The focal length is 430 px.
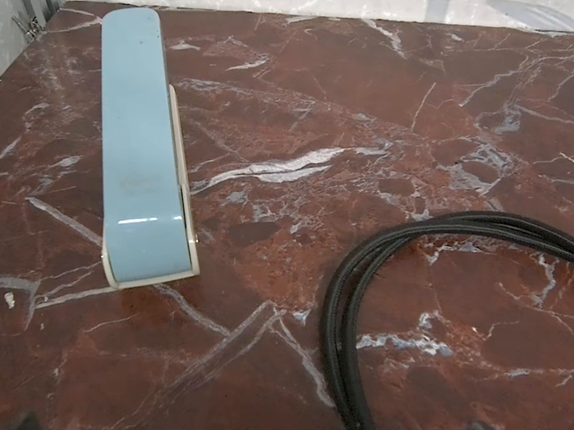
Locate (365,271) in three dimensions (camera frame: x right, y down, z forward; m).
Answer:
(0.036, 0.025, 0.211)

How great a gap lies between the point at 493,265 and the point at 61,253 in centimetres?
22.0

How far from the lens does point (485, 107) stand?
1.018 ft

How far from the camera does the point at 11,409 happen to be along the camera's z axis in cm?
16.5

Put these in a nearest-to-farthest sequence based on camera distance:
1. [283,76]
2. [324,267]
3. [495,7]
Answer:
1. [324,267]
2. [283,76]
3. [495,7]

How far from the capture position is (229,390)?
0.178m

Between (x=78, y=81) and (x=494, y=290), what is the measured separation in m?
0.298

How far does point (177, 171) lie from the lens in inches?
7.52

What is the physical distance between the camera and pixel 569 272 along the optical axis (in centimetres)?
22.8

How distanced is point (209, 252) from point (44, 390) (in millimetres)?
92

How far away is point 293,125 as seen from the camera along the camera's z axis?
287 mm

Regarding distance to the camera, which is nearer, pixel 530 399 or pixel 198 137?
pixel 530 399

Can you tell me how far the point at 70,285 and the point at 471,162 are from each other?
238mm

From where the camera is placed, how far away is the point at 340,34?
36.5cm

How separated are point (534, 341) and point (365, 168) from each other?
0.389 feet

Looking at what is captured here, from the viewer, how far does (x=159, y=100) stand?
202 mm

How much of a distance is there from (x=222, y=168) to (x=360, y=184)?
8.2cm

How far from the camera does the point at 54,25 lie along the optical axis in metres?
0.352

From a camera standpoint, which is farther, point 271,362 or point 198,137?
point 198,137

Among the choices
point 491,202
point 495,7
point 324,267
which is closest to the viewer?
point 324,267

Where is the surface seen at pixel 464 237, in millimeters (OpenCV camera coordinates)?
(92, 11, 238)

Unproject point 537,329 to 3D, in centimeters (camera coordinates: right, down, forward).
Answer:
(11.2, 4.8, 20.8)
